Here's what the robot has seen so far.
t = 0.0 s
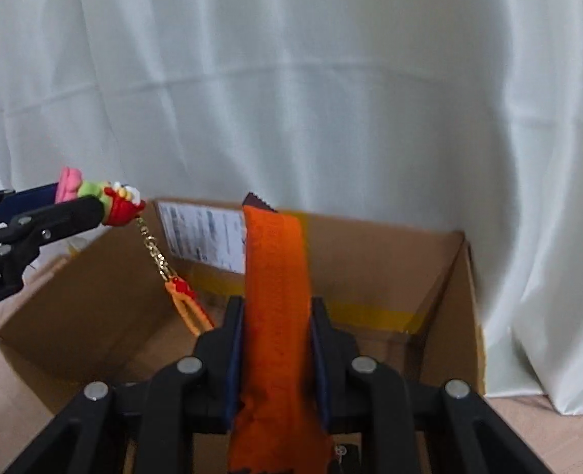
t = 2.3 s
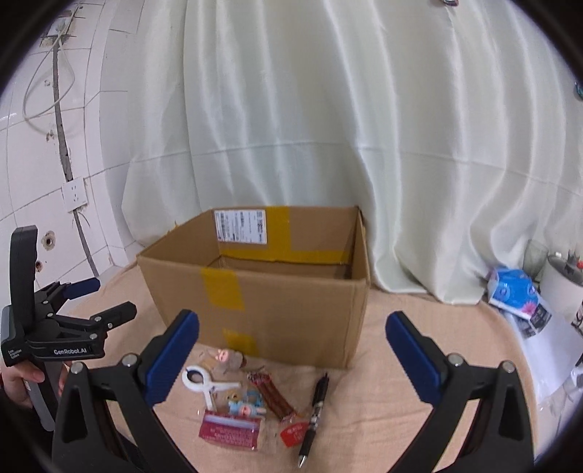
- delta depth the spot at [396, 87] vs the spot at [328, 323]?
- 0.039 meters
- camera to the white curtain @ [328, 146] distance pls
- 0.388 meters
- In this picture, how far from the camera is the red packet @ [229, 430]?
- 0.179 meters
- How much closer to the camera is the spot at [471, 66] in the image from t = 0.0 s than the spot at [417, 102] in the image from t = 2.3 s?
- 0.136 meters
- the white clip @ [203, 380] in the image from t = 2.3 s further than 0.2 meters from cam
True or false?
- True
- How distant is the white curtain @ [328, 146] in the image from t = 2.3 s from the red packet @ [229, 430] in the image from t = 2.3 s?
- 0.468 meters
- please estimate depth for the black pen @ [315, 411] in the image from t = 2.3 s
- 0.223 meters
